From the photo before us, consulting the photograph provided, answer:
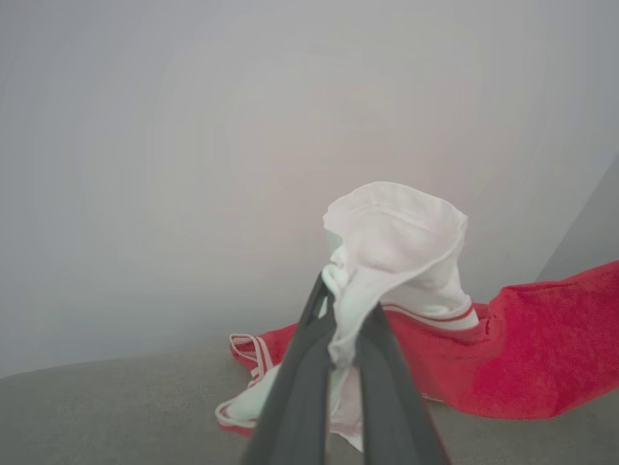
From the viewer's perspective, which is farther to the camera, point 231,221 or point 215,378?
point 231,221

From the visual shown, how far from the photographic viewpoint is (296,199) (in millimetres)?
430

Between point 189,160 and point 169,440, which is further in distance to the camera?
point 189,160

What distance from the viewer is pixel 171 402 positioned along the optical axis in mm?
294

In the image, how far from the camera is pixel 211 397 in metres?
0.297

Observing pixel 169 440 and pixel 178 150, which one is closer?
pixel 169 440

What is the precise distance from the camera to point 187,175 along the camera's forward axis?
393 mm

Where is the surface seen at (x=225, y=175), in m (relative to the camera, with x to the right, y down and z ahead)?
(-0.102, -0.069, 0.398)

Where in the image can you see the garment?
(581, 335)

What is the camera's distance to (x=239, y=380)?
12.22 inches

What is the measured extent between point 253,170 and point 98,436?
29.1 cm

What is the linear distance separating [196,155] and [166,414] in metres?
0.260

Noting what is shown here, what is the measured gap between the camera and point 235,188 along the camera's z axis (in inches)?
16.20

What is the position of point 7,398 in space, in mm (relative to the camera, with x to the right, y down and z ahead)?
(-266, 147, 296)

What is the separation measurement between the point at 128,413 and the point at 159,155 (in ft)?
0.838

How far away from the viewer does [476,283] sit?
0.587 metres

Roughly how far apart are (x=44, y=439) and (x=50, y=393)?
0.139 feet

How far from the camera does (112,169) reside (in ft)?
1.221
